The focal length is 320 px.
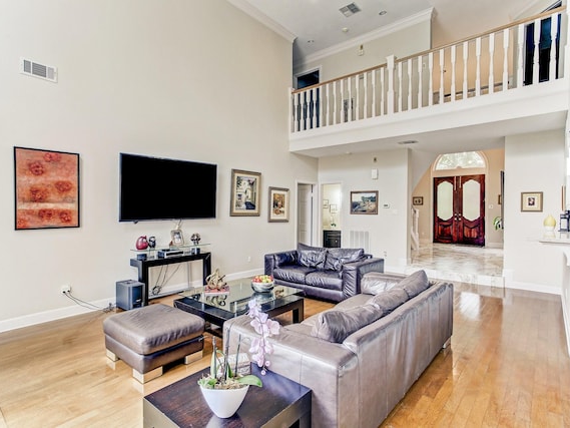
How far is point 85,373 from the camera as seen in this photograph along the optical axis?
8.52 feet

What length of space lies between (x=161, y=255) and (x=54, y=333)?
1495mm

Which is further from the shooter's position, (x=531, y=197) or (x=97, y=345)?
(x=531, y=197)

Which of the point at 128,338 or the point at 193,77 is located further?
the point at 193,77

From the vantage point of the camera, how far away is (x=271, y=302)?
337 cm

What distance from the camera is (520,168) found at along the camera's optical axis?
539cm

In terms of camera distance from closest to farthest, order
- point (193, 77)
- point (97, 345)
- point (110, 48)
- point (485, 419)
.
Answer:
point (485, 419) → point (97, 345) → point (110, 48) → point (193, 77)

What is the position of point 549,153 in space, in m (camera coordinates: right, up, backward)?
(4.17, 0.95, -5.15)

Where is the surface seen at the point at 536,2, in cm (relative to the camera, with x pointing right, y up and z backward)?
(445, 374, -578)

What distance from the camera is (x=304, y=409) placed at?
156 cm

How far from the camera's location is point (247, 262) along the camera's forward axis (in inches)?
244

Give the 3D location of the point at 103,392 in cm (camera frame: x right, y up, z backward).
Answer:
(-131, -129, -234)

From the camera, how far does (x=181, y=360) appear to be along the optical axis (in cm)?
278

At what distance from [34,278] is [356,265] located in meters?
3.83

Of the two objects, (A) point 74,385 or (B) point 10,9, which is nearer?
(A) point 74,385

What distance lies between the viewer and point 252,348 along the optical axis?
5.00 feet

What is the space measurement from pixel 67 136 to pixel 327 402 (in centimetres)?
409

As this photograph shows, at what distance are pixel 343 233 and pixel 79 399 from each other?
616cm

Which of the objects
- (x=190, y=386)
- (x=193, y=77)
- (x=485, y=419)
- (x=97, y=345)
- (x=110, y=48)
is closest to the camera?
(x=190, y=386)

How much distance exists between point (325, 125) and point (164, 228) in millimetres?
3823

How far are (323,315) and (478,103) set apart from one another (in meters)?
4.35

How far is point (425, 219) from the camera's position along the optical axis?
11453 millimetres

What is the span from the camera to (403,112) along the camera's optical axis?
532 cm
